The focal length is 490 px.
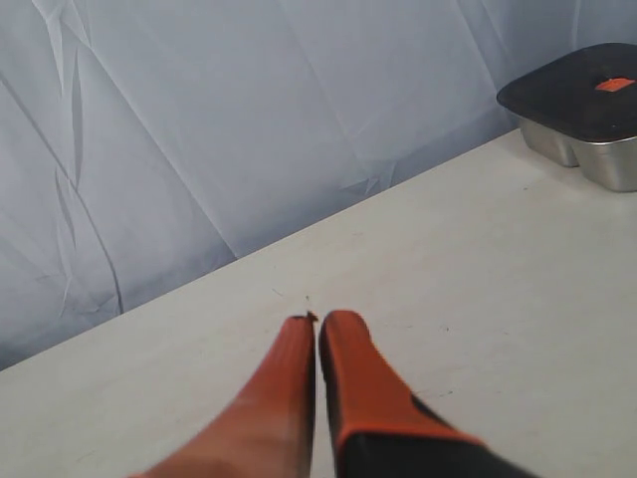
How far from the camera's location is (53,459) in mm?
501
